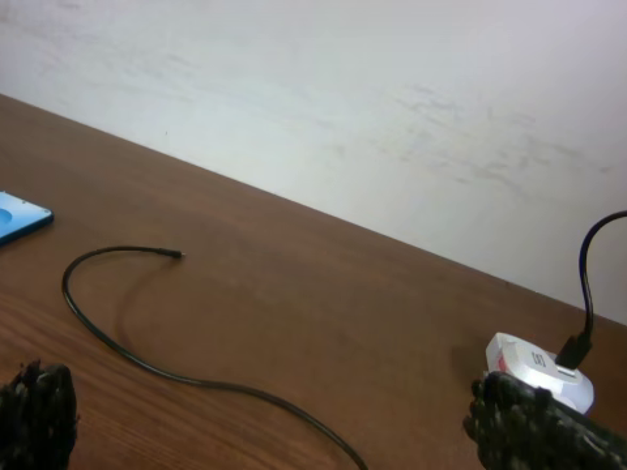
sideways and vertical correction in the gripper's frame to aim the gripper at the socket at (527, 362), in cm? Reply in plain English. Aligning the claw with the socket at (527, 362) in gripper coordinates takes 20 centimeters right and 16 centimeters down.
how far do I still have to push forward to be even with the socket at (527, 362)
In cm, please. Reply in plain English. Ignoring sideways offset, the socket at (527, 362) is ahead of the fingertips along the gripper's axis by 19 centimeters.
